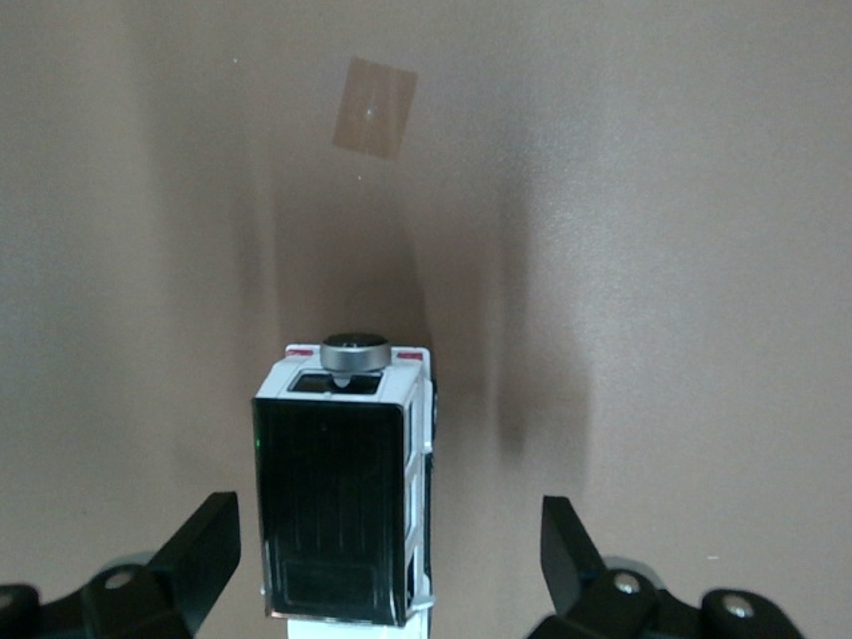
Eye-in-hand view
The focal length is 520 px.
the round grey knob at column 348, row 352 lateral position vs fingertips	Left: 1.3 cm
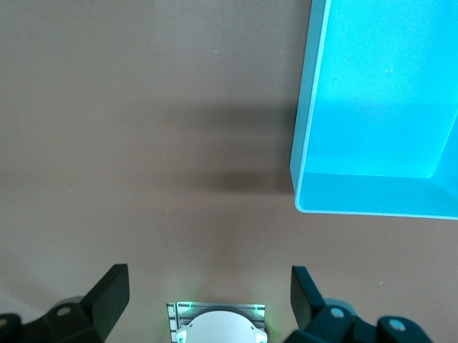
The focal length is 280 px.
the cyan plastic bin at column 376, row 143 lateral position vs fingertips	Right: 22.4 cm
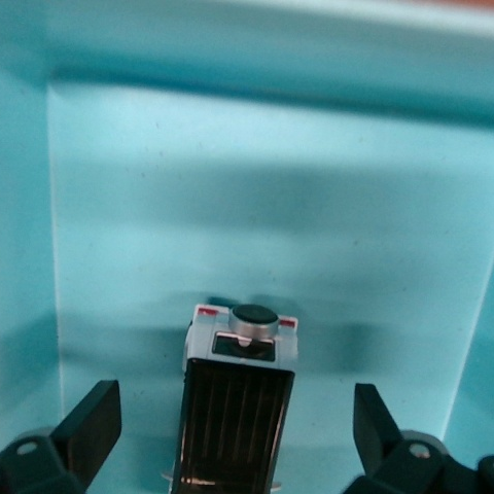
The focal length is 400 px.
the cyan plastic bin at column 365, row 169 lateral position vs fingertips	Right: 5.7 cm
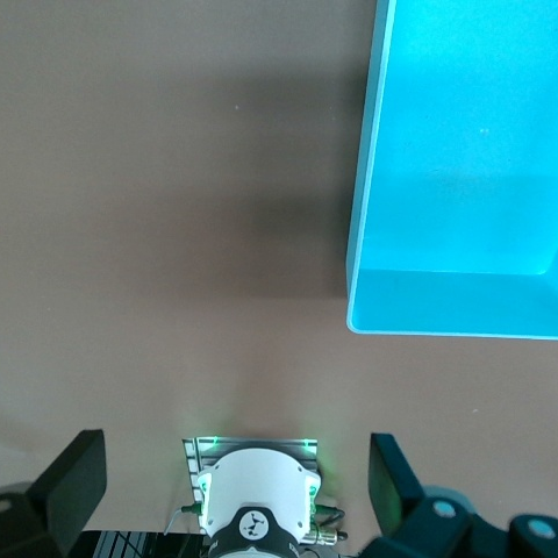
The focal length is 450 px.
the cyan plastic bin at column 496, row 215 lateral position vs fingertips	Right: 24.2 cm
